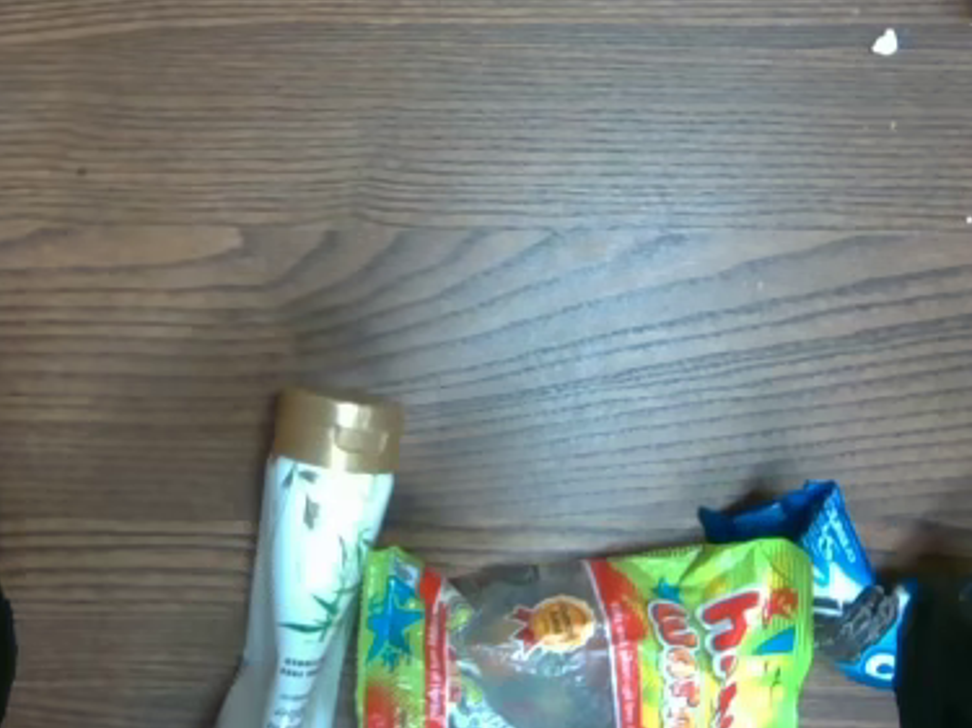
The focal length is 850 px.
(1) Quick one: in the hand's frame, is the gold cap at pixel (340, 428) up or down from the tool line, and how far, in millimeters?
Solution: Move 94 millimetres down.
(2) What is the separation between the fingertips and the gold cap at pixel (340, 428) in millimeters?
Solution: The gap is 211 millimetres.
